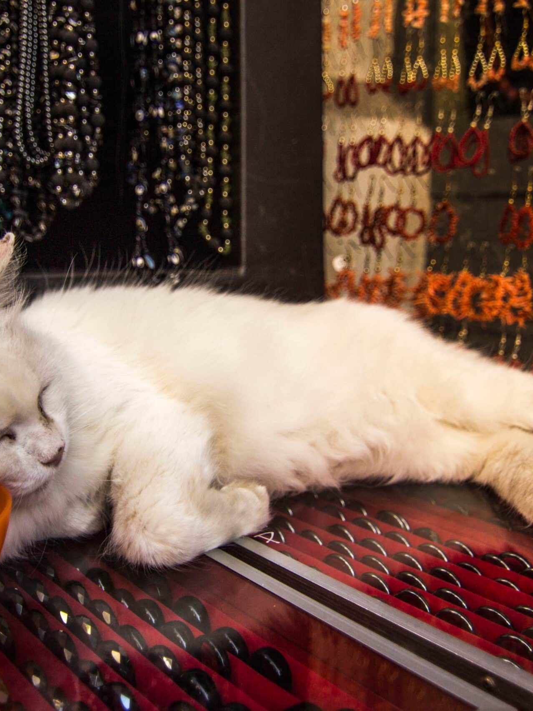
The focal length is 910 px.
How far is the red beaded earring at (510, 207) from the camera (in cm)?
79.2
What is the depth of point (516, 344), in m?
0.82
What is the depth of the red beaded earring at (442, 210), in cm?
83.2
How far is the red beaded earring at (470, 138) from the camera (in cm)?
79.7
